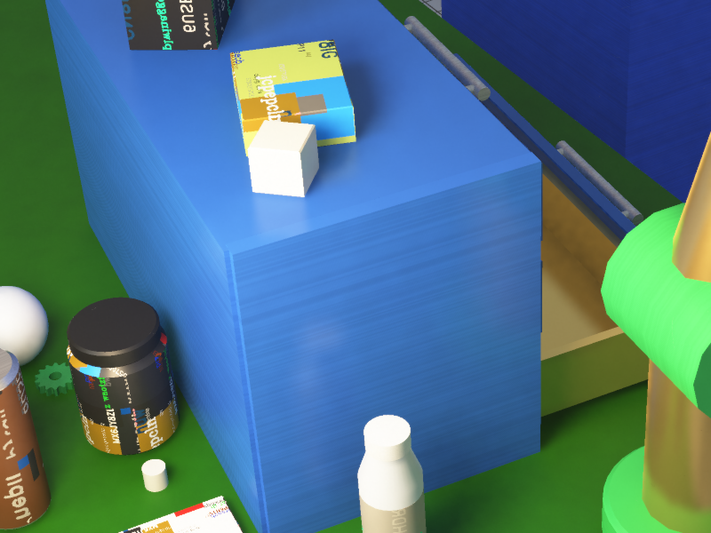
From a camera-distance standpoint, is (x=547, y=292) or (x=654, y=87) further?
(x=654, y=87)

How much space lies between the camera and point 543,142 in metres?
1.413

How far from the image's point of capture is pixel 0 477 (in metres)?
1.156

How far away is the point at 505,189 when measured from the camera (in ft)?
3.511

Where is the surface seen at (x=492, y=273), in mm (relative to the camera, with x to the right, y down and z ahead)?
(92, 4, 1105)

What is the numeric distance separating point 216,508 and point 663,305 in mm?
370

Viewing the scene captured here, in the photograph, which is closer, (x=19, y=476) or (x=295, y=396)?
(x=295, y=396)

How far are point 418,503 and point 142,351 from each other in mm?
243

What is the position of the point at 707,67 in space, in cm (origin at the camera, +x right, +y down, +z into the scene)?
(53.0, -29.9, 248.8)

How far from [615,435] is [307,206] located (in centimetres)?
33.3

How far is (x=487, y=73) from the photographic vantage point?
1.669 metres

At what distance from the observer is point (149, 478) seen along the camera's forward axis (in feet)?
3.956

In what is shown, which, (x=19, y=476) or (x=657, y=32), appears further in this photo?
(x=657, y=32)

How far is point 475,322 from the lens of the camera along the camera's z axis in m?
1.123

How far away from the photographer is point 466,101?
1.136 meters

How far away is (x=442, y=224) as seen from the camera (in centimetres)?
106.4

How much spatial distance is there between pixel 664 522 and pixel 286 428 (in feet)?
0.853
